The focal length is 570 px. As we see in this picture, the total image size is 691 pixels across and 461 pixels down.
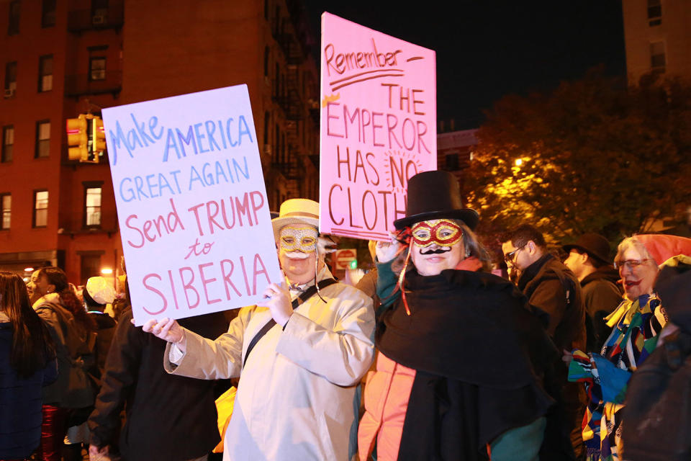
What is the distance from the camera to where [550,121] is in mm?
19781

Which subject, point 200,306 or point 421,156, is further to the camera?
point 421,156

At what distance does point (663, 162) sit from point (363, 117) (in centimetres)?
1799

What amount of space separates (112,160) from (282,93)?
2724 cm

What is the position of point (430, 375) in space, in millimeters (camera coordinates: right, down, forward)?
(393, 675, 2656)

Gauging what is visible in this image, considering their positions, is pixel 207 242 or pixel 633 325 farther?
pixel 633 325

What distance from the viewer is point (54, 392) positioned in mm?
5656

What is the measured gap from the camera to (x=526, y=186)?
1881 cm

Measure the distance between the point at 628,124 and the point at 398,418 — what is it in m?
18.7

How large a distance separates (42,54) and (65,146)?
4757 mm

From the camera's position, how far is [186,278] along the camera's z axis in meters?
2.89

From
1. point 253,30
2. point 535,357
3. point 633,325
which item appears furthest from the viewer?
point 253,30

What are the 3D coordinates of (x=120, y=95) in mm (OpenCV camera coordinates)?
(-9929, -5957, 25203)

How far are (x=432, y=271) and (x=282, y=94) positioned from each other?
90.2ft

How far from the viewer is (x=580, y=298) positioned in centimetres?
536

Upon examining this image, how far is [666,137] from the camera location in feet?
61.2

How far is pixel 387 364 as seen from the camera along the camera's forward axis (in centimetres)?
292

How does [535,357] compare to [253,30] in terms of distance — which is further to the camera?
[253,30]

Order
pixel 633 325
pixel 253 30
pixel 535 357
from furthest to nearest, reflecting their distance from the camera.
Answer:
1. pixel 253 30
2. pixel 633 325
3. pixel 535 357

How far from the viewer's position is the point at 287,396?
9.68 feet

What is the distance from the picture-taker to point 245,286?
113 inches

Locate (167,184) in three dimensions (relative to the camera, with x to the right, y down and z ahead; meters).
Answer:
(-0.92, -0.24, 2.95)

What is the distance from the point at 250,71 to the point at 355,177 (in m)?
22.7
